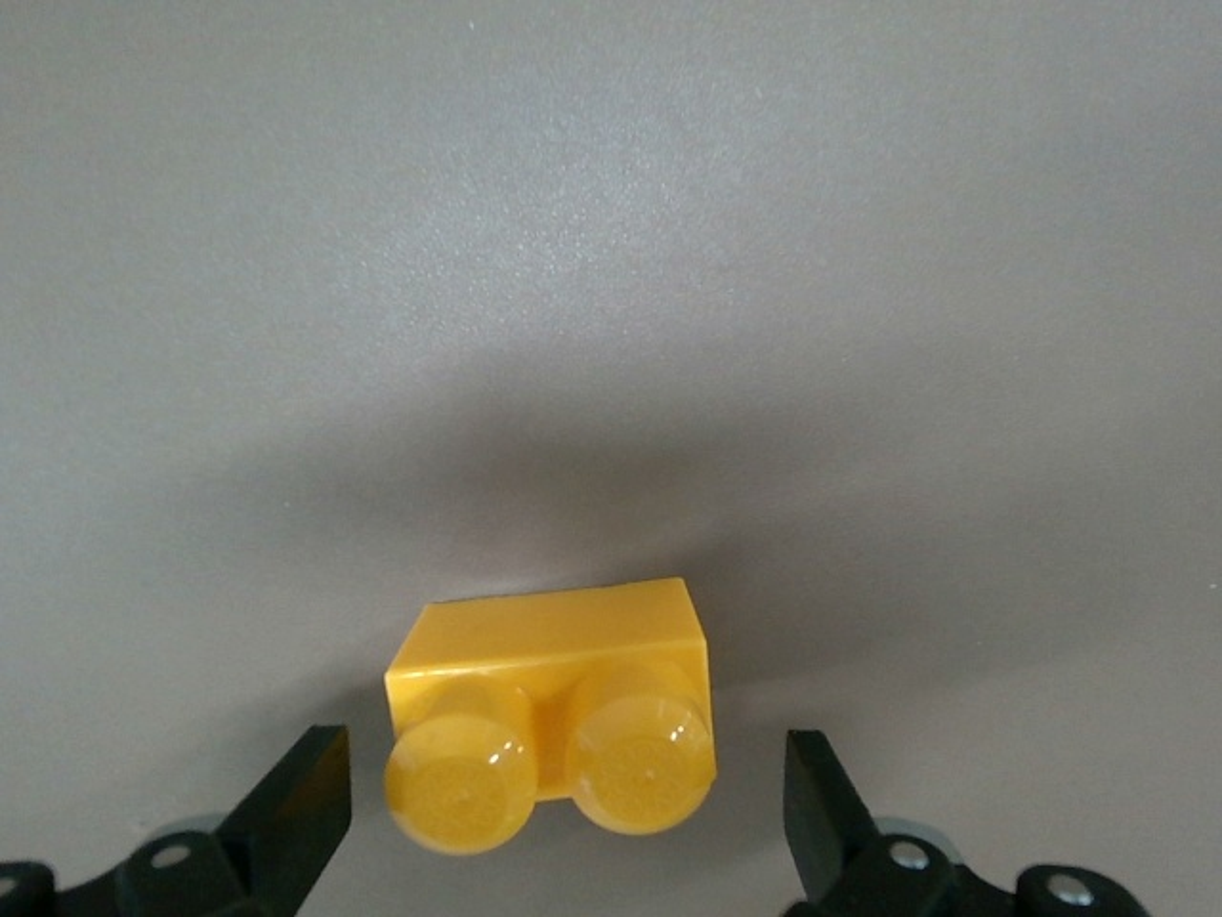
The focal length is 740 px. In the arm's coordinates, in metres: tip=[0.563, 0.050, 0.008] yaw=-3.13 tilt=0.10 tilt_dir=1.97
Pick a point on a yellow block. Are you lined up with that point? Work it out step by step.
Yellow block: at (554, 717)
Spot straight below the gripper: (570, 746)
Gap right in the picture ≈ -0.002 m
Gap up in the picture ≈ 0.020 m
Picture right, in the arm's axes = (cos(yaw), sin(yaw)) = (cos(-3.13), sin(-3.13)) = (-1.000, -0.012)
Picture up, in the arm's axes = (-sin(yaw), cos(yaw)) = (0.012, -1.000)
Move = gap right × picture right + gap up × picture up = -0.002 × (-1.000, -0.012) + 0.020 × (0.012, -1.000) = (0.002, -0.020) m
New position = tip + move = (0.563, 0.050) + (0.002, -0.020) = (0.565, 0.030) m
Distance to move = √(0.002² + (-0.020)²) = 0.02010 m
Lined up (within 0.02 m)? 0.02010 ≥ 0.02, so no
